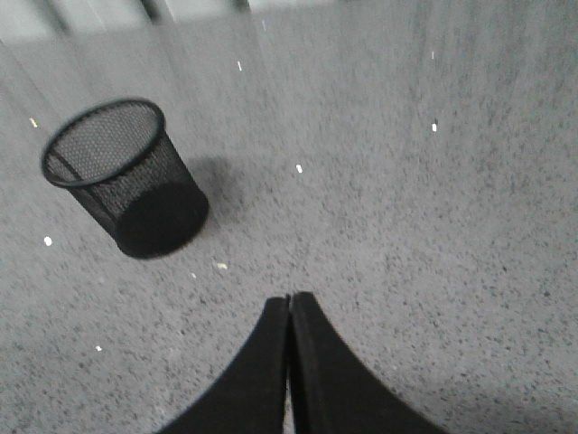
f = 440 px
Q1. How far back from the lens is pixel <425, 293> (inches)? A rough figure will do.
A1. approx. 11 in

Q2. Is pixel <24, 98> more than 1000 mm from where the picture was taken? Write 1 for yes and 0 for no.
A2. 0

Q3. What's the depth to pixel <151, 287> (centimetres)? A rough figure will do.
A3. approx. 34 cm

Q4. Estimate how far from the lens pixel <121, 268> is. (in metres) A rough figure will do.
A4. approx. 0.35 m

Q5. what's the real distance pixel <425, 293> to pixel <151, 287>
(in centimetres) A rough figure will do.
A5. approx. 20 cm

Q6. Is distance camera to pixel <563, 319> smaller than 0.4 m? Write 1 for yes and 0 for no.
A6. 1

